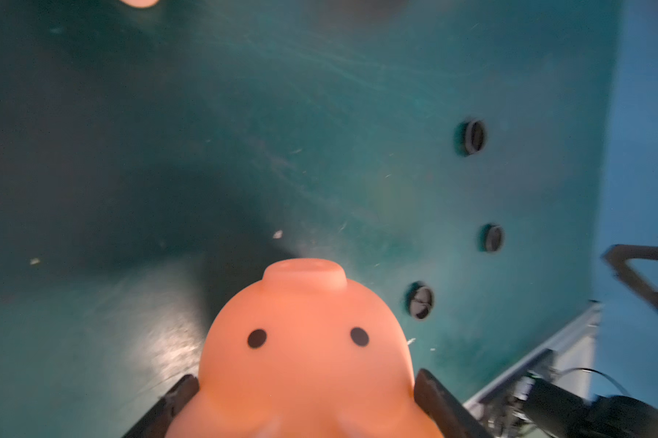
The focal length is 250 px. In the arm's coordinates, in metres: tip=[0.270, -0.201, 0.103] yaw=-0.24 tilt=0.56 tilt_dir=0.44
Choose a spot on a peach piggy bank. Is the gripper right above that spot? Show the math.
Peach piggy bank: pixel (303, 384)
Where the gripper would land: (303, 366)
Gap right in the image ~ -0.002 m
Gap up in the image ~ -0.006 m
Image right, in the arm's axes = (cos(yaw), sin(yaw)) = (cos(-0.24), sin(-0.24)) = (0.971, -0.238)
Image up, in the arm's axes = (-sin(yaw), cos(yaw)) = (0.238, 0.971)
Move = gap right * image right + gap up * image up = -0.002 * (0.971, -0.238) + (-0.006) * (0.238, 0.971) = (-0.003, -0.005) m
Goal = tip + move = (0.270, -0.201) + (-0.003, -0.005) = (0.267, -0.206) m
Length of the move = sqrt((-0.003)**2 + (-0.005)**2) = 0.006 m
Lined up (within 0.02 m)? 0.006 < 0.02, so yes
